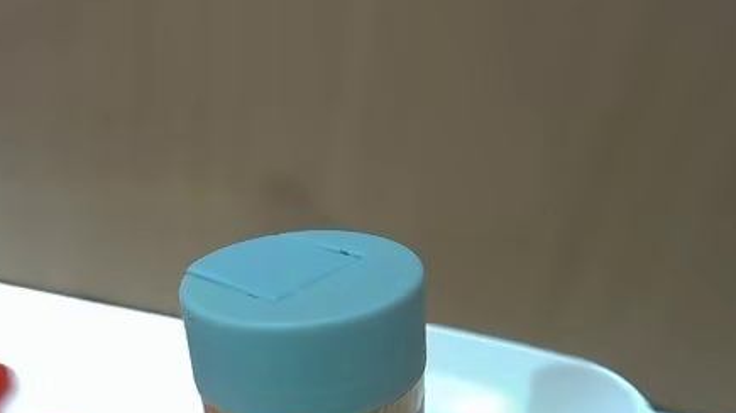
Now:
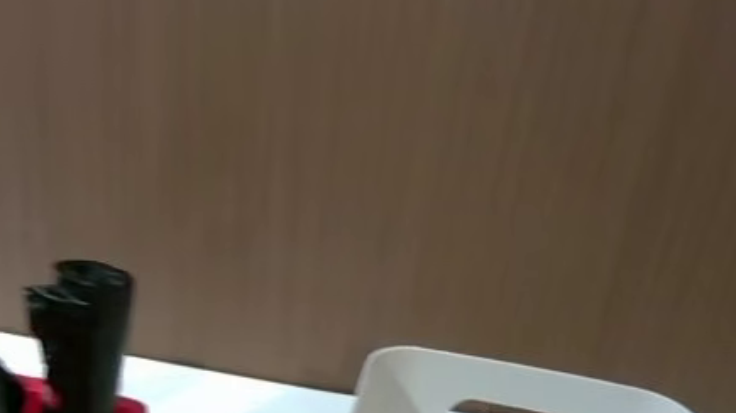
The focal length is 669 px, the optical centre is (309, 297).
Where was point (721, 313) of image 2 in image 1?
[678, 263]
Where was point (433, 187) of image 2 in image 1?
[362, 110]
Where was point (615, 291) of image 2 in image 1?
[563, 236]
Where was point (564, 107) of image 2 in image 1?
[517, 19]
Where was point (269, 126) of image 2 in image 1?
[168, 30]
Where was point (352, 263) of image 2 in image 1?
[270, 195]
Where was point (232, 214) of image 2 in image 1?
[130, 135]
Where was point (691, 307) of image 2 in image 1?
[646, 255]
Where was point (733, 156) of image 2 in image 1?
[709, 86]
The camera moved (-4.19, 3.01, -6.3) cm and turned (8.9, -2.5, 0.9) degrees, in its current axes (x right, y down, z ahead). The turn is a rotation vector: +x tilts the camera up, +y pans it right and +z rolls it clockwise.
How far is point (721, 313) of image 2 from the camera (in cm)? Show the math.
In image 1: (678, 263)
Lens distortion: small
With the camera's turn undone = (678, 263) rotated by (-8.9, 2.5, -0.9) degrees = (719, 361)
Shift in y = 361 - 313 = 48 px
Pixels from centre = 361 - 297 = 64 px
Depth = (focal length · move down - pixels from centre · move ahead) / shift = (669 · 3.01 - 64 · (-6.3)) / 48 = (2013.69 - (-403.2)) / 48 = 2416.89 / 48 = 50.4 cm
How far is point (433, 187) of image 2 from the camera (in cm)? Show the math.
In image 1: (362, 110)
Lens distortion: small
With the camera's turn undone = (362, 110) rotated by (-8.9, 2.5, -0.9) degrees = (387, 217)
Shift in x = 387 - 433 = -46 px
Pixels from centre = 387 - 309 = 78 px
Depth = (focal length · move right - pixels from centre · move ahead) / shift = (669 · (-4.19) - 78 · (-6.3)) / (-46) = (-2803.11 - (-491.4)) / (-46) = -2311.71 / (-46) = 50.3 cm
